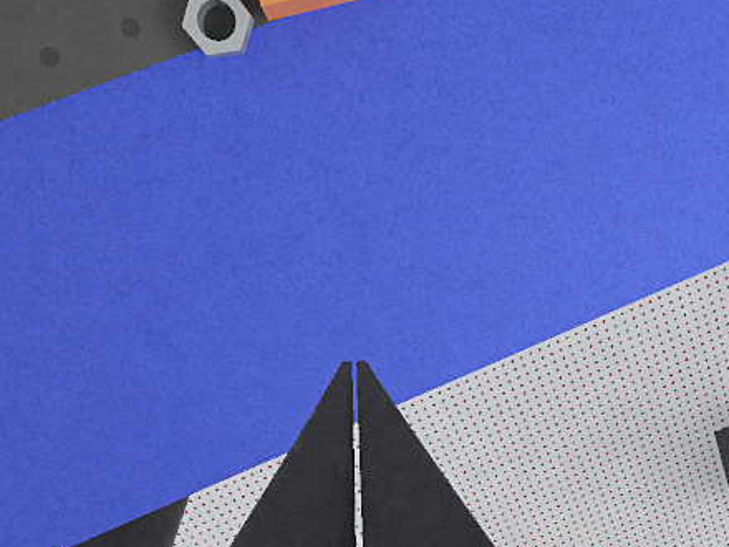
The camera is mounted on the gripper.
Q1. Report the point-to-point distance between the nut at x=199, y=12 and the spot at pixel x=723, y=418.
A: 162.8cm B: 74.6cm
A1. A: 162.8cm

Q2. Give me the depth of the spot at pixel x=690, y=138.
A: 54.0cm B: 28.2cm
A2. B: 28.2cm

Q3. In terms of distance from the camera, does the spot at pixel x=161, y=370 exceed the nut at x=199, y=12?
A: No B: Yes
A3. B: Yes

